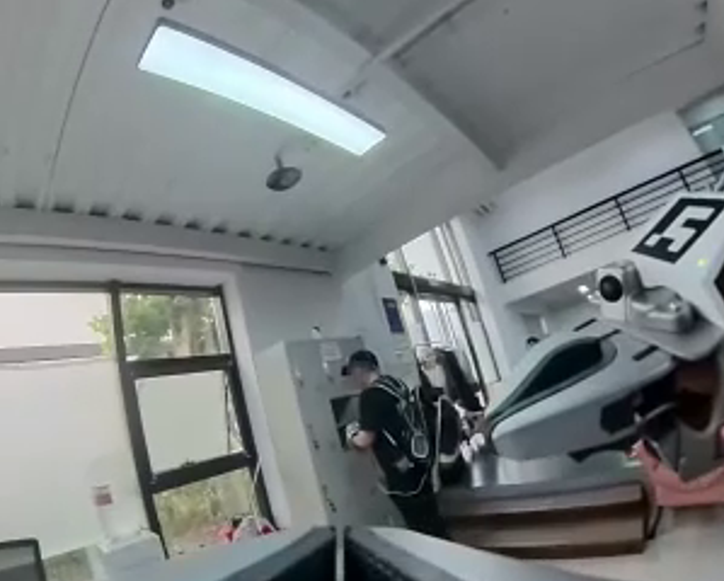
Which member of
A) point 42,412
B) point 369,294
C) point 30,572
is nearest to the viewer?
point 30,572

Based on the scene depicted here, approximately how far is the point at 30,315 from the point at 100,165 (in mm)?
1158

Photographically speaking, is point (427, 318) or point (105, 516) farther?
point (427, 318)

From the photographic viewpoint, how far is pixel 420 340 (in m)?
5.010

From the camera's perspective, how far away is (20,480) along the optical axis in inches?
57.34

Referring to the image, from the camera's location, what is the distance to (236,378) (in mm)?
2829

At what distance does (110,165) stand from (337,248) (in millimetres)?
2324

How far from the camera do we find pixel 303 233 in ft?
10.879

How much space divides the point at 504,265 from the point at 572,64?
594.5 cm

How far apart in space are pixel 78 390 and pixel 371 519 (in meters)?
2.344

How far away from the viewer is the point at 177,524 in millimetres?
2025

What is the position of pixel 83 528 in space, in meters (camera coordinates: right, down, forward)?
(-1.763, 1.469, 1.607)

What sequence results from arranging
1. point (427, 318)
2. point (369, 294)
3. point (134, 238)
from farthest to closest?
point (427, 318) > point (369, 294) > point (134, 238)

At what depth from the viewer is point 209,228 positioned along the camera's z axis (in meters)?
2.753

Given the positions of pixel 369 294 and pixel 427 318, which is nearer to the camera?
pixel 369 294

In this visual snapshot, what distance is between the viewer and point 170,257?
2531 millimetres

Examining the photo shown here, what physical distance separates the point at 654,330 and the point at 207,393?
294.4 centimetres

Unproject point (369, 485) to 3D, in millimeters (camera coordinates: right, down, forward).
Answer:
(73, 1508, 2560)

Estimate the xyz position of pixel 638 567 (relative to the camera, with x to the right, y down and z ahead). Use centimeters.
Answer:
(151.8, 140.4, 134.3)

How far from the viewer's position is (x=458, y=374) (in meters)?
4.324

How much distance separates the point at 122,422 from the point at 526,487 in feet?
10.351

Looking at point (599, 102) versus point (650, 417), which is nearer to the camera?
point (650, 417)

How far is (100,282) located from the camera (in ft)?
7.658
